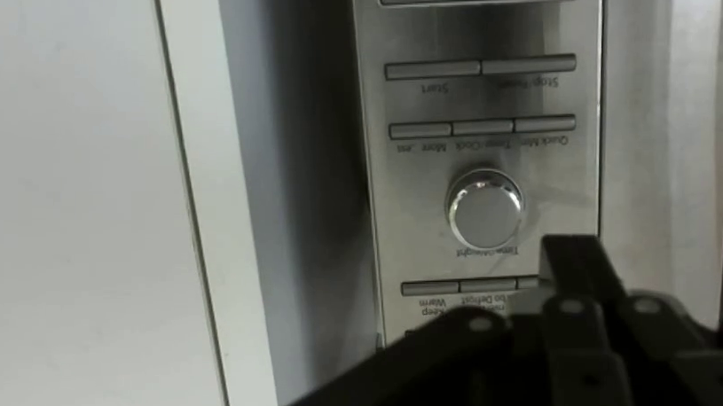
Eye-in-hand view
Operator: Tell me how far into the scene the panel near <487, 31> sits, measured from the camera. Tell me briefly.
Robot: The range from the camera to the panel near <487, 31> is 22.1 cm.
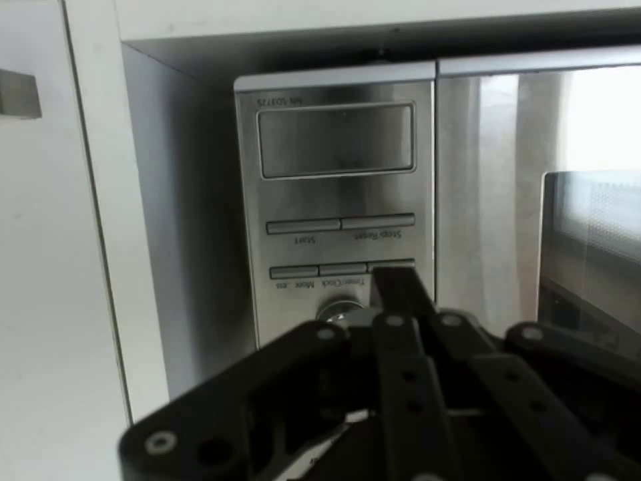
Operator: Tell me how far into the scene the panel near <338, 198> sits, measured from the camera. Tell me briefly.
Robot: The range from the camera to the panel near <338, 198> is 21.9 cm.
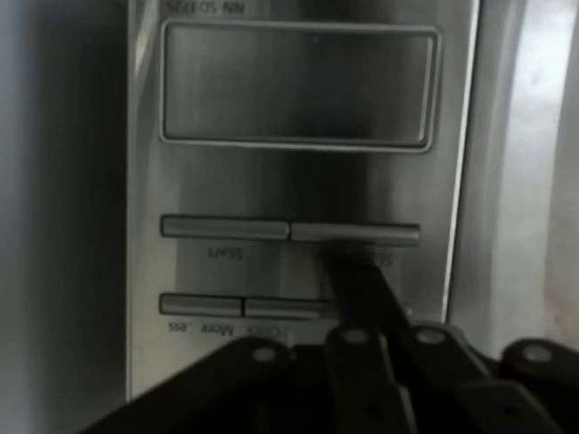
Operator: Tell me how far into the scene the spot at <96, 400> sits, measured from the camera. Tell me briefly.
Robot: The range from the camera to the spot at <96, 400> is 27.7 cm.
